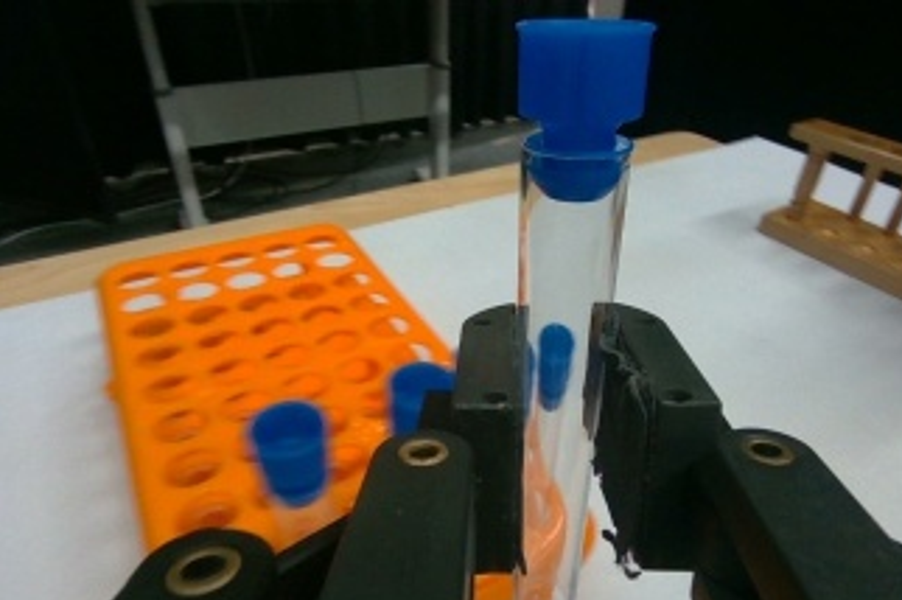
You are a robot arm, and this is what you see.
With the blue-capped tube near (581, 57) as the fixed target, is the blue cap near (289, 433) moved down or up in the image?
A) up B) down
Answer: A) up
For a robot that picked up the blue cap near (289, 433), which way would it carry it to reach the blue-capped tube, left or right in the frame?
A) right B) left
Answer: A) right
Against the blue cap near (289, 433), is the blue-capped tube nearer to or farther from the camera? Pick closer or farther.
A) farther B) closer
Answer: B) closer
